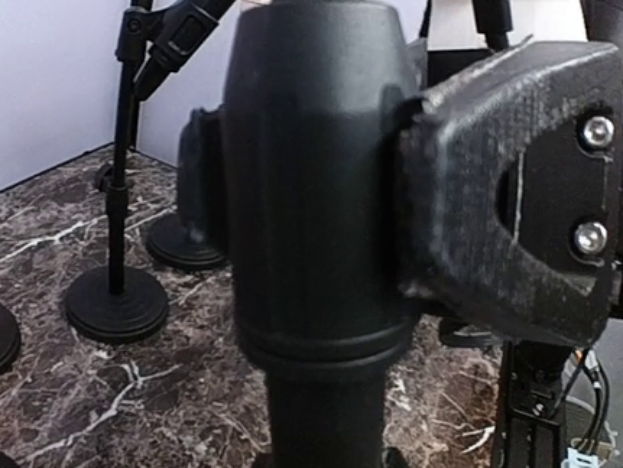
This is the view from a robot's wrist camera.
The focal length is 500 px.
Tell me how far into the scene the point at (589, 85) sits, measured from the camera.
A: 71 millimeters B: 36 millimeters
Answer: A
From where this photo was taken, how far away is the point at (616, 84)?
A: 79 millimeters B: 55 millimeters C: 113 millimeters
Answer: A
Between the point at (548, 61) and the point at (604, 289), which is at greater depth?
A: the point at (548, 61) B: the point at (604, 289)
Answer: B
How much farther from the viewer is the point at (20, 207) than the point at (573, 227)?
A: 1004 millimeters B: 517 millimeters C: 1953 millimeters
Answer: B
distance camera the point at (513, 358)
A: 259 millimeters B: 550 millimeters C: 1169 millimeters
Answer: B
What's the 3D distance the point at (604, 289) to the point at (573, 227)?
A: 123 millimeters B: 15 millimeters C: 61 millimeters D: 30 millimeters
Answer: B
